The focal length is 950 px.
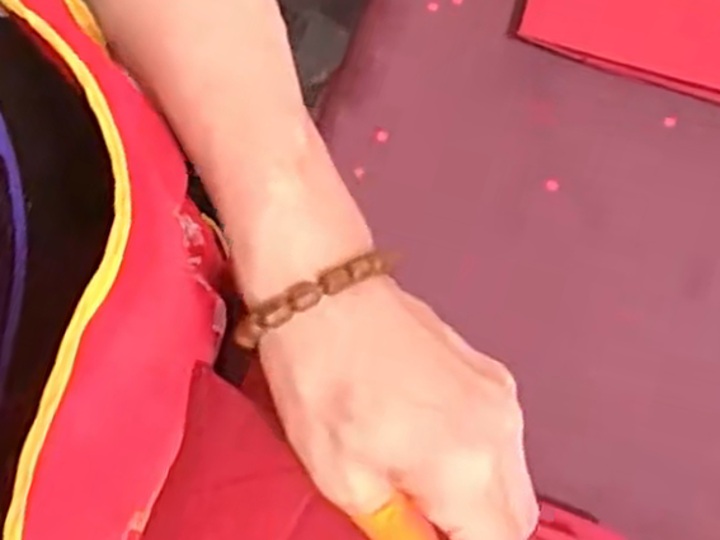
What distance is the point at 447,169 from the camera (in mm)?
496

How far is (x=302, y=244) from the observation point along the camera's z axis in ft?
0.966

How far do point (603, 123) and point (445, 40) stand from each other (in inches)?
3.57

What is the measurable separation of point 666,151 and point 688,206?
2.9 centimetres

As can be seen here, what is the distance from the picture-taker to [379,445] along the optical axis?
10.83 inches

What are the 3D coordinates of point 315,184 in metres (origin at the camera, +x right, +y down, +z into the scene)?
(-0.014, -0.027, 0.299)

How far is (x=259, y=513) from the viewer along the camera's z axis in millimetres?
357

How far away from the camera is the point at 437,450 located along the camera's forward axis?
273 mm

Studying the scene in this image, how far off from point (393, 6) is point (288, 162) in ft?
0.749

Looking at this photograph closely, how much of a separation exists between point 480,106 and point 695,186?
0.369 ft

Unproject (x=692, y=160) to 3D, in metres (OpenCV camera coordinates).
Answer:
(0.165, -0.055, 0.485)

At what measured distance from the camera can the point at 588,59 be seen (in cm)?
48.2

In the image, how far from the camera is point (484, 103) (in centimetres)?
49.2

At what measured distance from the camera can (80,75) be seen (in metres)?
0.187

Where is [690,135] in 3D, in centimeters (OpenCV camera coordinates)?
(16.4, -6.8, 48.5)

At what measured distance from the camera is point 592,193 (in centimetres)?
48.6
